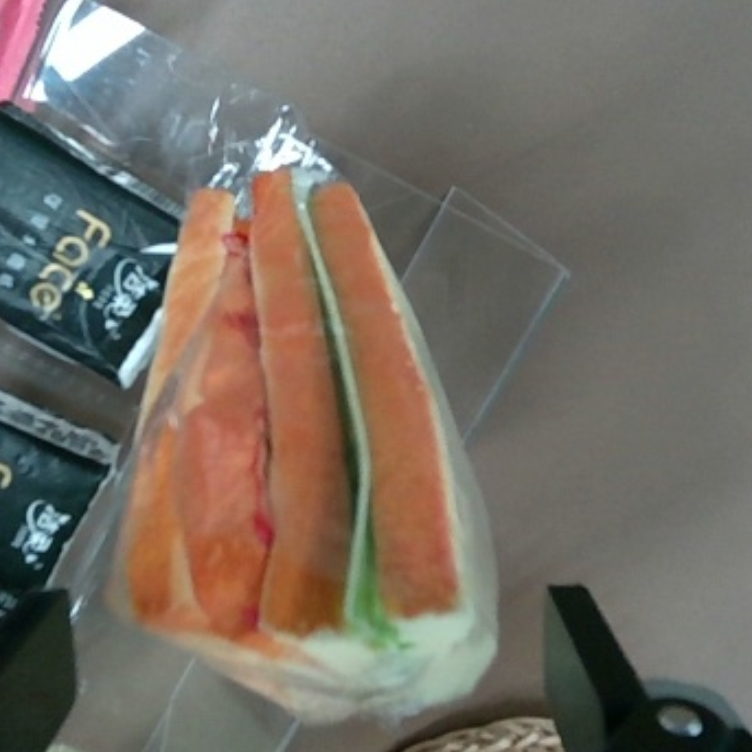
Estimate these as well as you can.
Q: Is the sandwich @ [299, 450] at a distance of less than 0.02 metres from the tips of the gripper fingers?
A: no
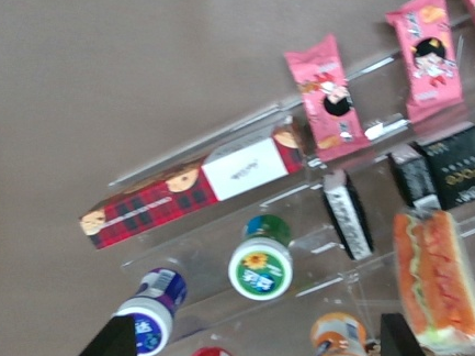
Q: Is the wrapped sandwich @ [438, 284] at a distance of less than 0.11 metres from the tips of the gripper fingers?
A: no
